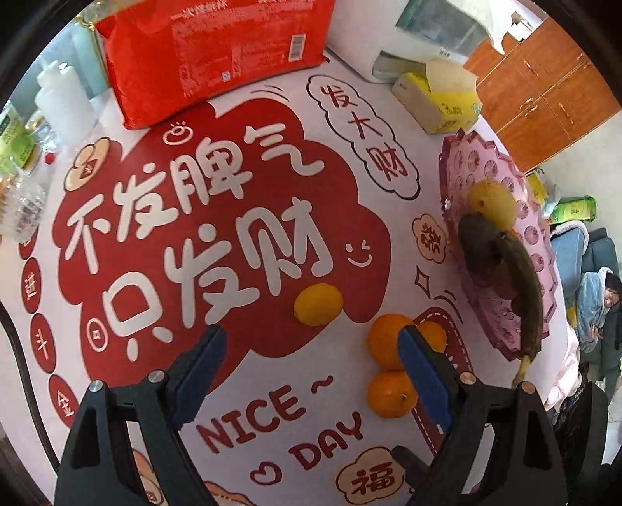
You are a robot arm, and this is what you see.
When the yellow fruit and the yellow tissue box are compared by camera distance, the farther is the yellow tissue box.
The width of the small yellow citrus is 36 millimeters.
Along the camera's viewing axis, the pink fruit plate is 231 millimeters out.
